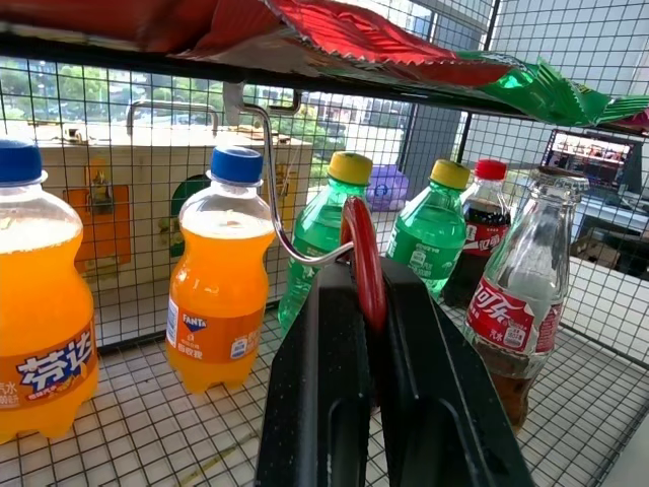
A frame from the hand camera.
Query: When you look at this photo, can you tell me which of the two, pixel (211, 292) or pixel (487, 212), is positioned farther away from the camera that took it?
Result: pixel (487, 212)
Query: dist pixel (519, 315) to pixel (187, 297) in inches?
Result: 7.7
Query: What is the distance between the camera and pixel (545, 439) in inches?
Result: 10.6
Query: For this image, determine the depth of pixel (519, 315). Answer in inches.
Result: 9.0
Query: What's the straight distance from pixel (487, 212) over to pixel (574, 461) in inches?
Result: 8.7
Query: Next, the distance between pixel (545, 439) and pixel (237, 326). Answer in inches.
Result: 8.7
